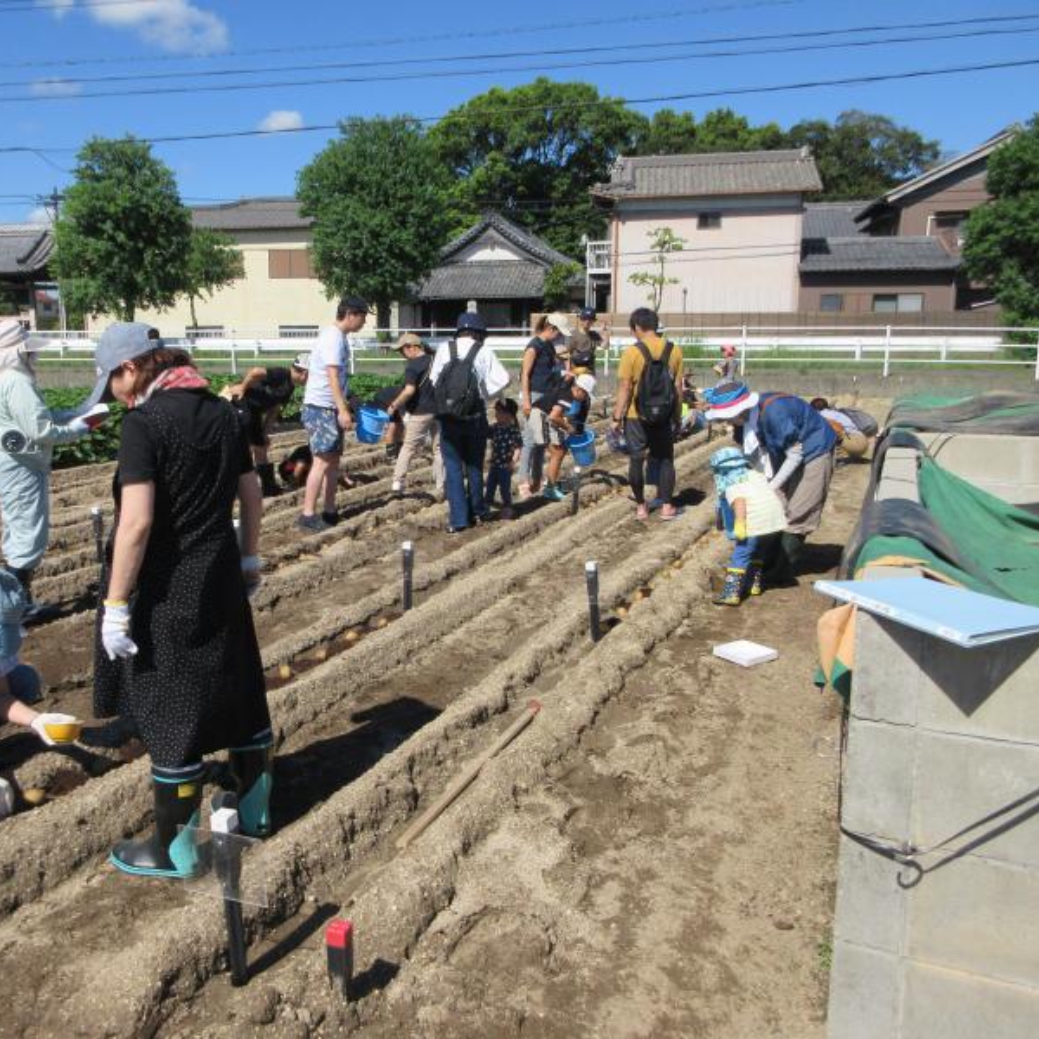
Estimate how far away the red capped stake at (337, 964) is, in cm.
246.7
